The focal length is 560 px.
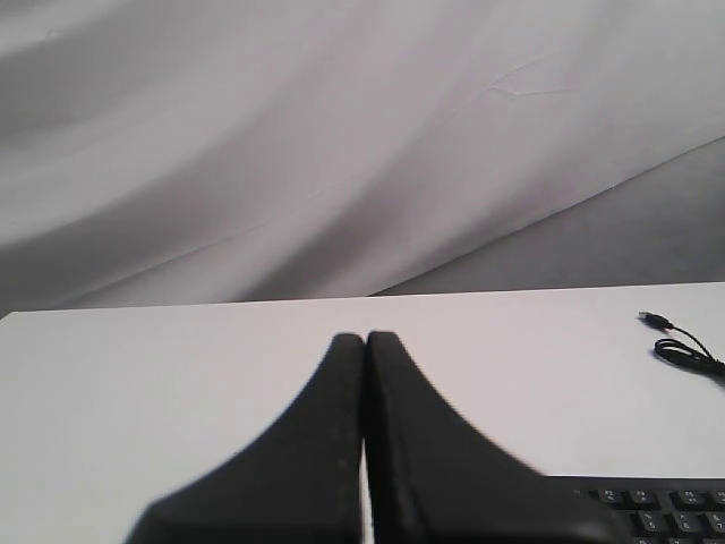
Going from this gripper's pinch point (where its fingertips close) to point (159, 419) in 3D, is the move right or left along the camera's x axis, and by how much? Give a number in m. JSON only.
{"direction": "left", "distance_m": 0.151}

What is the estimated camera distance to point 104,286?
0.784 m

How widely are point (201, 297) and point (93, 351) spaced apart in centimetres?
26.7

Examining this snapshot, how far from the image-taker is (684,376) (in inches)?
15.14

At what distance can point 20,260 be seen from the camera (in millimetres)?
740

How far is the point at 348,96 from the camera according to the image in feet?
2.114

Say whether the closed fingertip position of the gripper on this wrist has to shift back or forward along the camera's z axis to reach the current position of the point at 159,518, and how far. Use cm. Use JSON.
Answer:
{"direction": "back", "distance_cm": 6.7}

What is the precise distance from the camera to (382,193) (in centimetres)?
69.9

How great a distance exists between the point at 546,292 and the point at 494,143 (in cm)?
21.9

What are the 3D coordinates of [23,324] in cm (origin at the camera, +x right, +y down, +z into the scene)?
(-33.5, 7.7, 56.0)

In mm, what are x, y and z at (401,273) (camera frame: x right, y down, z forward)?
(55, 36, 749)

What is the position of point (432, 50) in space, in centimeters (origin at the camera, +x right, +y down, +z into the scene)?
(7.9, -21.7, 61.8)

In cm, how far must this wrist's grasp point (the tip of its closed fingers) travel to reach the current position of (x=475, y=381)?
31.1

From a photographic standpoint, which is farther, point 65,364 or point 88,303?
point 88,303

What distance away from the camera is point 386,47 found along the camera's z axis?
0.619 metres

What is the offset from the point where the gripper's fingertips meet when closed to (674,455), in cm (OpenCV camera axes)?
(17.5, 8.5, 19.8)

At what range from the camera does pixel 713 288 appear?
0.494 m

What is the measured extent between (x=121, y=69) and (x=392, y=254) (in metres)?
0.395

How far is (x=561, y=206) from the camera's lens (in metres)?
0.695

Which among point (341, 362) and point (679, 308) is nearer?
point (341, 362)

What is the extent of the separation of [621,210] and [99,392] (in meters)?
0.602

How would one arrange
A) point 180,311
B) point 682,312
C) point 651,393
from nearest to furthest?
point 651,393, point 682,312, point 180,311

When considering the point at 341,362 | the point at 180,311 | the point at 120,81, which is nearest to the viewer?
the point at 341,362

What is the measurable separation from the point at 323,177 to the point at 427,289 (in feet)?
0.693

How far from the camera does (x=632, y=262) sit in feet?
2.323

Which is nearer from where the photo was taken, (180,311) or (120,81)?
(180,311)

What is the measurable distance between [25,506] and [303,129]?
18.05 inches
